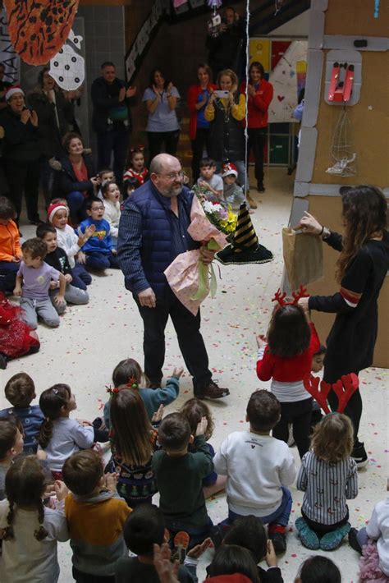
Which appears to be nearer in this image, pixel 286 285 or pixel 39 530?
pixel 39 530

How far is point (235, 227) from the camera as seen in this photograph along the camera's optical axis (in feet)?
17.1

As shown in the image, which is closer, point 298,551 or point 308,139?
point 298,551

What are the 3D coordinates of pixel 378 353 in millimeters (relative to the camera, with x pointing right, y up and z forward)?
(1384, -465, 5699)

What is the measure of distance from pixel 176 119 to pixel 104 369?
5661 mm

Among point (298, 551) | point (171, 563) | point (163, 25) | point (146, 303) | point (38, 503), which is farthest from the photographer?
point (163, 25)

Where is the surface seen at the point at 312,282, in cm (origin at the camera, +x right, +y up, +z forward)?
(85, 6, 548)

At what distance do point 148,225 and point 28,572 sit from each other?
7.65 feet

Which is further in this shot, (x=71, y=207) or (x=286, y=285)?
(x=71, y=207)

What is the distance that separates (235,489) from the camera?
3719 mm

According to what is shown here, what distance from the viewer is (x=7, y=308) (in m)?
6.09

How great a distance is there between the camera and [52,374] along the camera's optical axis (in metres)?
5.70

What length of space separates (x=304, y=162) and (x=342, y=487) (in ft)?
8.32

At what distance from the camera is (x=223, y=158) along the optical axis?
10.1 m

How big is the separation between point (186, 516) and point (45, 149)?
6.13 meters

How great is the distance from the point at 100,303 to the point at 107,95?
3711 mm

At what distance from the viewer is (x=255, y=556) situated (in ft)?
9.86

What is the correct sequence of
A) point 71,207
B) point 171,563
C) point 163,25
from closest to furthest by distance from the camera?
1. point 171,563
2. point 71,207
3. point 163,25

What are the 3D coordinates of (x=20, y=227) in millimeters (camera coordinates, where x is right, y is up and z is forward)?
(-2084, 773, 9109)

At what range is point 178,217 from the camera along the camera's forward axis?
499cm

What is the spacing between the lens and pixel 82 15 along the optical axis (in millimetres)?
10547

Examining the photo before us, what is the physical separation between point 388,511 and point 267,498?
64 centimetres

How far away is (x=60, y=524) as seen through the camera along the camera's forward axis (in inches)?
130
